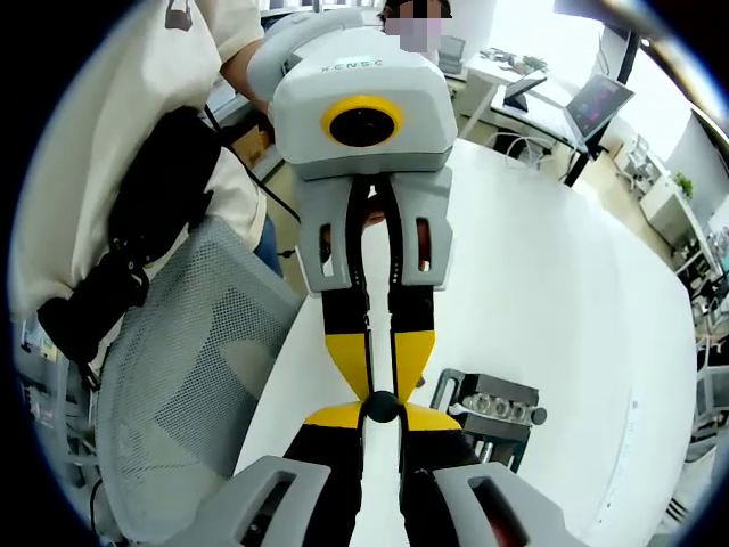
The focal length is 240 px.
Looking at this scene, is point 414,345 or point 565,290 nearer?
point 414,345

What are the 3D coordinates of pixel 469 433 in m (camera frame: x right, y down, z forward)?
(0.092, 0.143, 0.196)

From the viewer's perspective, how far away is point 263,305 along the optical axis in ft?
0.879

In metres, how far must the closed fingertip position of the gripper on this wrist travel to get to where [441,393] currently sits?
0.147

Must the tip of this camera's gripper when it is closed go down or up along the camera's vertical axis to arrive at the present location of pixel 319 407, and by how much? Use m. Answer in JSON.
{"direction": "down", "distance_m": 0.070}

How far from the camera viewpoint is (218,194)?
18.6 centimetres

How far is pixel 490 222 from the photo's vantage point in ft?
1.170

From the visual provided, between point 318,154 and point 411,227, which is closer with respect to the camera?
point 318,154

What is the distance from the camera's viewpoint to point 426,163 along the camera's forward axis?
0.098 metres

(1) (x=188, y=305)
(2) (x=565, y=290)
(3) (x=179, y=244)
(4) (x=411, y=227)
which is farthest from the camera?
(2) (x=565, y=290)

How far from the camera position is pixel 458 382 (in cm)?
24.9

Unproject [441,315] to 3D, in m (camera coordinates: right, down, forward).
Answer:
(0.080, 0.032, 0.289)

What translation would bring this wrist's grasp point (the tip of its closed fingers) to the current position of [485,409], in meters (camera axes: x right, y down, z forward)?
(0.100, 0.053, 0.068)

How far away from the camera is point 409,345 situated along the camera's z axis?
0.394ft

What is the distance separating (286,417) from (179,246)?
212 millimetres

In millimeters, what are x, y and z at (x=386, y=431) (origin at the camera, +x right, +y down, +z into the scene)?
(11, 154, 230)

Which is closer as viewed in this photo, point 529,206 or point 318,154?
point 318,154

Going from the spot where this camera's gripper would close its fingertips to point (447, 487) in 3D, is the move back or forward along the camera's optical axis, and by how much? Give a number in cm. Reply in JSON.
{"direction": "back", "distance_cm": 8.1}

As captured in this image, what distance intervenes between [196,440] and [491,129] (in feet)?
8.722

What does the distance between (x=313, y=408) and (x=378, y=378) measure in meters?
0.081

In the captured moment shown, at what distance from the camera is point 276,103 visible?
6.0cm

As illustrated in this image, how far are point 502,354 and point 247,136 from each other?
1.717 metres

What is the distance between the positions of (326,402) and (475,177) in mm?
457

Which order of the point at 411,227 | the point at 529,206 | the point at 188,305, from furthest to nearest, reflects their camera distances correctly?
the point at 529,206, the point at 188,305, the point at 411,227

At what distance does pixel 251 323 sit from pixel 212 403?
4.70 inches

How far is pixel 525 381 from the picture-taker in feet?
0.814

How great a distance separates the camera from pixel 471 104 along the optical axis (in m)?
1.754
